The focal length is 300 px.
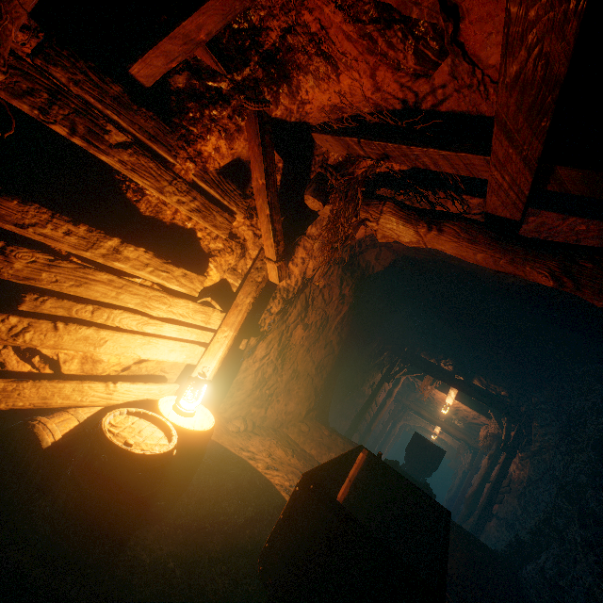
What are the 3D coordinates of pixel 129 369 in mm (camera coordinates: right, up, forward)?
(-2160, -858, 3787)

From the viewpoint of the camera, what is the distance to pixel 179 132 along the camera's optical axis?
2.45 metres

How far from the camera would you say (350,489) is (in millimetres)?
3318

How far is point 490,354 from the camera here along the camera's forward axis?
8844 mm

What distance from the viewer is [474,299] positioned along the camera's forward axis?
7.38 meters

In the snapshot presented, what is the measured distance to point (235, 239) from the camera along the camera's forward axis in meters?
3.37

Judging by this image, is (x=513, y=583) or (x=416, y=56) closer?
(x=416, y=56)

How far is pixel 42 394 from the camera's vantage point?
8.13ft

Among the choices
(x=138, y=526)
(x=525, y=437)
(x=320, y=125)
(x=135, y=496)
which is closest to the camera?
(x=135, y=496)

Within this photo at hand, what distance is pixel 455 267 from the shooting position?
224 inches

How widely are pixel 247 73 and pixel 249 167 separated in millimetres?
954

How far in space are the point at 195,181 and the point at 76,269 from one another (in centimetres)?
123

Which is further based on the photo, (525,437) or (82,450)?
(525,437)

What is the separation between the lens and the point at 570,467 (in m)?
5.59

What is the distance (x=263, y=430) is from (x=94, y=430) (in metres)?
4.13

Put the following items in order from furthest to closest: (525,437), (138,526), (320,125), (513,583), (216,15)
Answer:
1. (525,437)
2. (513,583)
3. (320,125)
4. (138,526)
5. (216,15)

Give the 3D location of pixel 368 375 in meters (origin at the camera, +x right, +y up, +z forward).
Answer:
(2.45, -2.69, 10.95)

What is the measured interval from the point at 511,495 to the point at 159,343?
11474 mm

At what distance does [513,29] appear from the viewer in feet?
4.17

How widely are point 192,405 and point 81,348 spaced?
114cm

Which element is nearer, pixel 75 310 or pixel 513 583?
pixel 75 310

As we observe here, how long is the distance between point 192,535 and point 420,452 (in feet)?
27.8

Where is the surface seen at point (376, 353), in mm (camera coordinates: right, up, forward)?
(2601, -1816, 10469)
